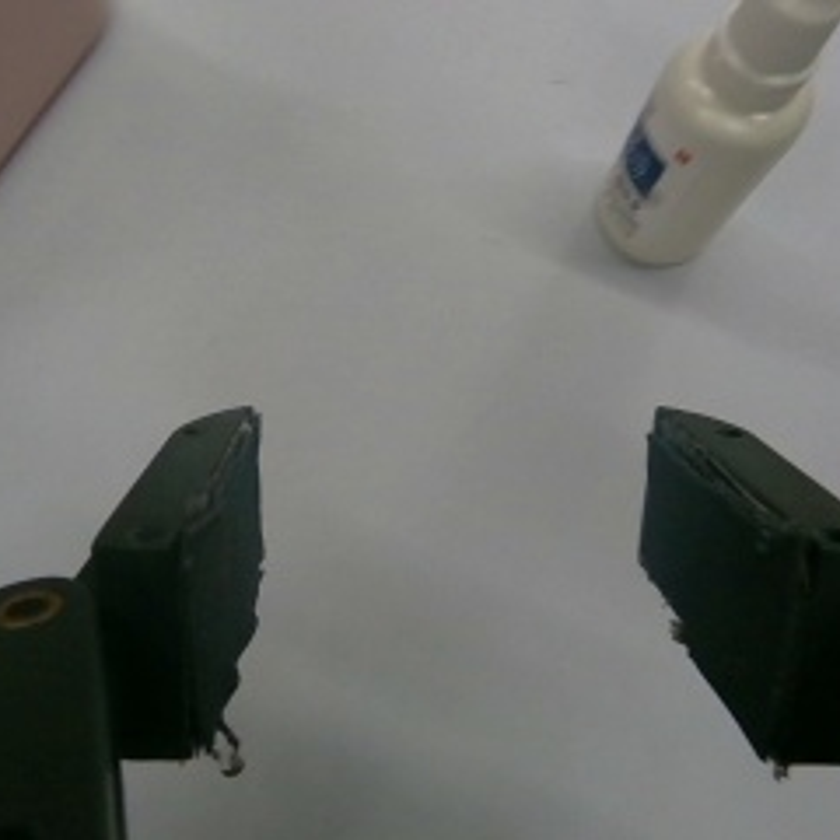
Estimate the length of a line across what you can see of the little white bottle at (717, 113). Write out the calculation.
Real size: about 2.9 cm
Endpoints: (667, 69), (775, 163)
Size in the image = sqrt((775 - 667)^2 + (163 - 69)^2) = 143 px
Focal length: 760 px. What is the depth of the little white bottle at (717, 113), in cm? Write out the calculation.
Depth = focal length * real size / size in the image = 760 * 2.9 / 143 = 15.4 cm
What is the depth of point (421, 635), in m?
0.17
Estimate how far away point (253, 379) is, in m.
0.18
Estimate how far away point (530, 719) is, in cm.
16.6
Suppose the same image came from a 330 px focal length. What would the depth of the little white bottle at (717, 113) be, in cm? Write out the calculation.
Depth = focal length * real size / size in the image = 330 * 2.9 / 143 = 6.7 cm
